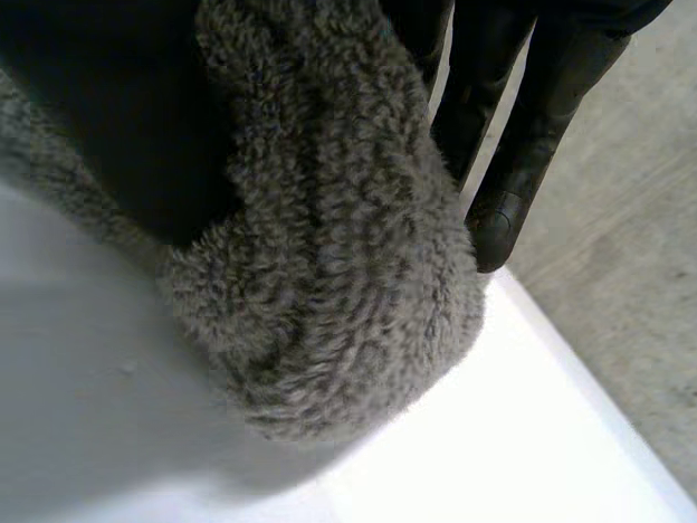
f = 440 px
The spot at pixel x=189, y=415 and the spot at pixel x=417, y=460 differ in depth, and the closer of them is the spot at pixel x=189, y=415.
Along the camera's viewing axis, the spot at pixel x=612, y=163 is 0.568 metres out.
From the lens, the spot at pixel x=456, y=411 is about 0.194 metres away.
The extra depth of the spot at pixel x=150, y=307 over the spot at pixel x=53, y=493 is 0.037 metres.
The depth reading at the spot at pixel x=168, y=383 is 0.100 metres.
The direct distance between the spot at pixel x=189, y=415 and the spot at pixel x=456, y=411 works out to 0.131 metres.
